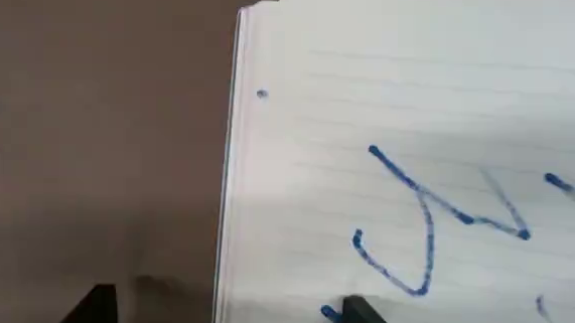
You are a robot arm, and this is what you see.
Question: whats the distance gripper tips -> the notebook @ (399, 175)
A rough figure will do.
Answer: Close to 8 centimeters.

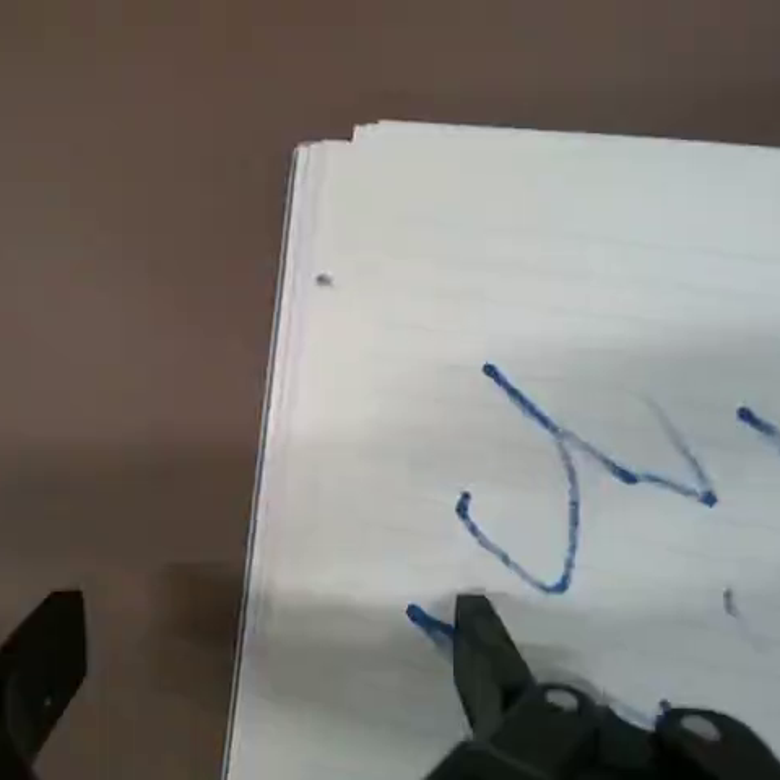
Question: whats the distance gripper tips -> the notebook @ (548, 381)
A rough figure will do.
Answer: Close to 8 centimeters.

